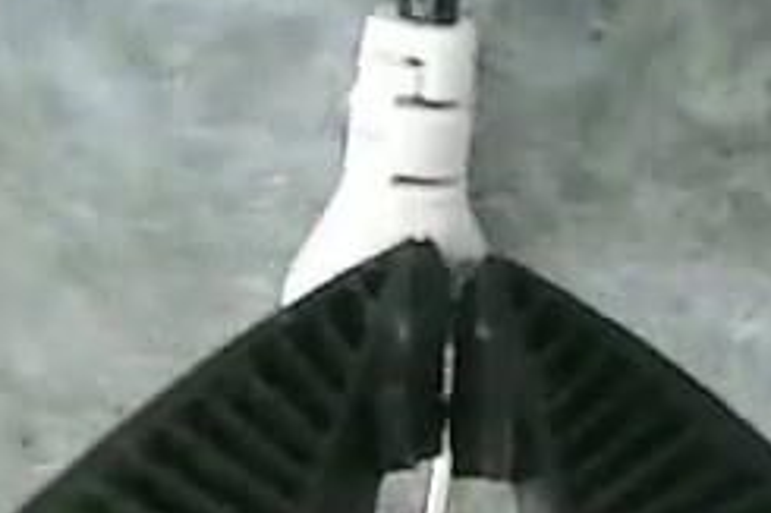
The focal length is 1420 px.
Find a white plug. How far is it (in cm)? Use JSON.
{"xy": [404, 190], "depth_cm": 12.0}
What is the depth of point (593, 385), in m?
0.109
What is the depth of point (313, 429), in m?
0.101
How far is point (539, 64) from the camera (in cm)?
12.0
